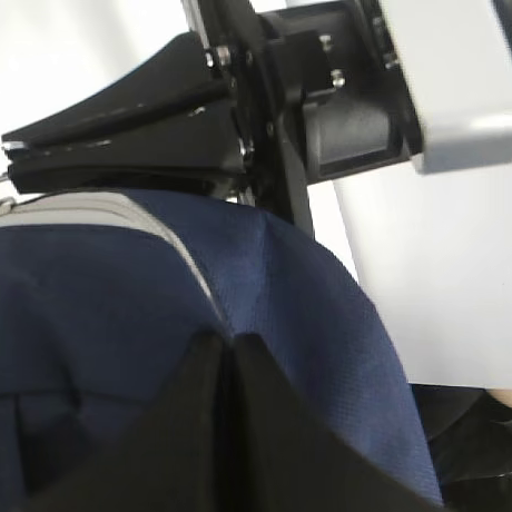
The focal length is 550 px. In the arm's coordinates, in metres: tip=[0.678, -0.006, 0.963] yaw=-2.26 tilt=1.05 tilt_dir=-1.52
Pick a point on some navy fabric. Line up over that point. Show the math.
Navy fabric: pixel (285, 289)
Where the gripper would land: left of the image
Error right in the image ≈ 0.015 m
Error up in the image ≈ 0.024 m
Image right, in the arm's axes = (cos(yaw), sin(yaw)) = (cos(-2.26), sin(-2.26)) = (-0.636, -0.772)
Image up, in the arm's axes = (-sin(yaw), cos(yaw)) = (0.772, -0.636)
Move = error right × image right + error up × image up = 0.015 × (-0.636, -0.772) + 0.024 × (0.772, -0.636) = (0.009, -0.027) m
New position = tip + move = (0.678, -0.006) + (0.009, -0.027) = (0.687, -0.033) m
Distance to move = √(0.009² + (-0.027)²) = 0.028 m
Lined up to begin with (within 0.02 m)? 0.028 ≥ 0.02, so no
